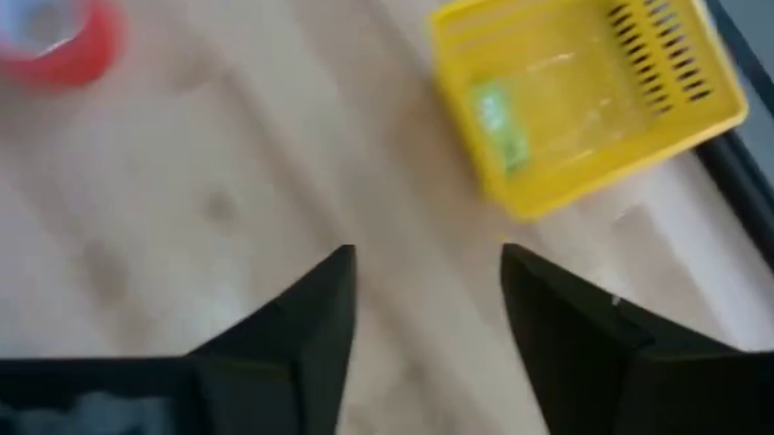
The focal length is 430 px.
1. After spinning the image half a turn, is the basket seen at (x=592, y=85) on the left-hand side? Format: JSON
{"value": "yes"}
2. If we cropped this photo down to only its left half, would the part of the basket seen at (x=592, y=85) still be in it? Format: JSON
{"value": "no"}
